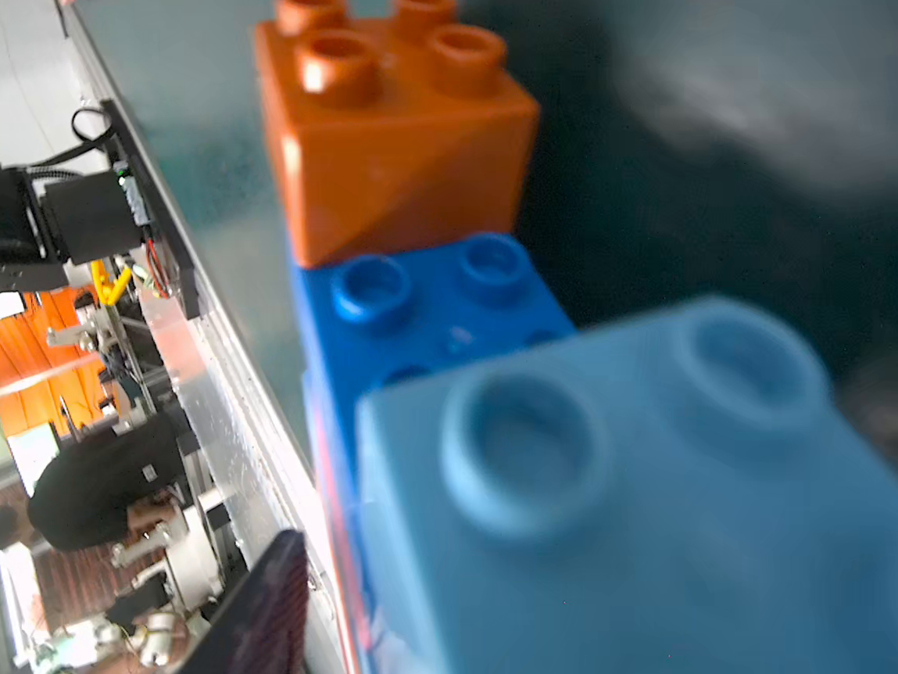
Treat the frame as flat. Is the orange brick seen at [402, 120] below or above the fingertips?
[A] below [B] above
[B] above
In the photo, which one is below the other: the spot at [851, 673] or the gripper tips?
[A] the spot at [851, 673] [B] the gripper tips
[A] the spot at [851, 673]
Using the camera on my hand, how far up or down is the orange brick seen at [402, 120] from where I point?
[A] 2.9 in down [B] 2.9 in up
[B] 2.9 in up
